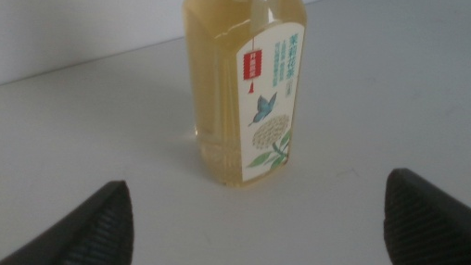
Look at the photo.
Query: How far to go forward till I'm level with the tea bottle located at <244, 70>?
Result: 4.6 inches.
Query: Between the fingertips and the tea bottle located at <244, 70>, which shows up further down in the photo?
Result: The fingertips.
